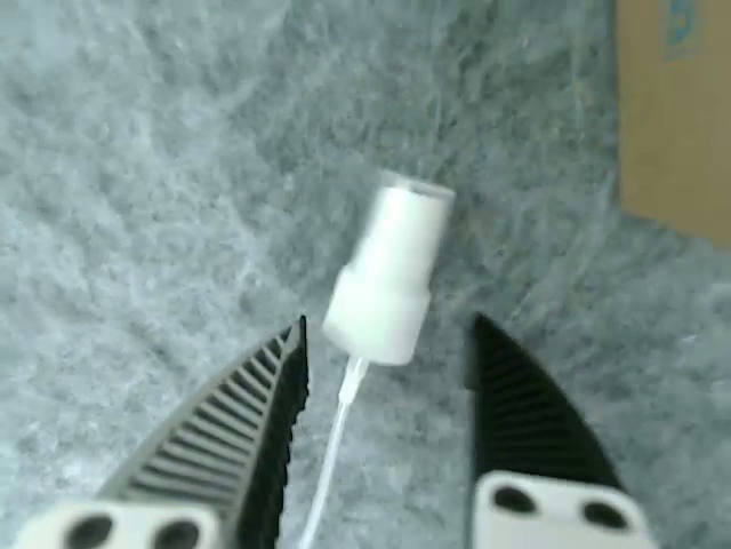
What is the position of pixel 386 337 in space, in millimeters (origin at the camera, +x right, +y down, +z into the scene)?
(5, 14, 119)

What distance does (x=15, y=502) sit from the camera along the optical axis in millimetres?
154

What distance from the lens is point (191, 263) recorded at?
13.3 centimetres

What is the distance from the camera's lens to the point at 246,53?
12.0 centimetres

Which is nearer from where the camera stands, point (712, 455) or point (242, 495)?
point (242, 495)

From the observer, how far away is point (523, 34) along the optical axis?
0.386 ft

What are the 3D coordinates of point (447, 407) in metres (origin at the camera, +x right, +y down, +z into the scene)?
(0.022, 0.036, 0.141)

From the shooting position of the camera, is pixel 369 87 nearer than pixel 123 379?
Yes

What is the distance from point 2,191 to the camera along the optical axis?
130 mm

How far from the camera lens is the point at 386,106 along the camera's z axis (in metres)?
0.12

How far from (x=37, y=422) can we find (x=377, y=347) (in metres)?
0.10

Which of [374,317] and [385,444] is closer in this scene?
[374,317]

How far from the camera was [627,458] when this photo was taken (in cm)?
14.4

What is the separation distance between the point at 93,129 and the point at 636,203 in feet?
0.42

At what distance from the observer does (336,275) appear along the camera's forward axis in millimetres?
132

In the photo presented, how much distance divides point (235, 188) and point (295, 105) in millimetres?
25

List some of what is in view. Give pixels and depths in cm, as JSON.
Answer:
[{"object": "box", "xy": [673, 114], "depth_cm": 9.6}]

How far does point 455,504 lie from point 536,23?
0.13 metres
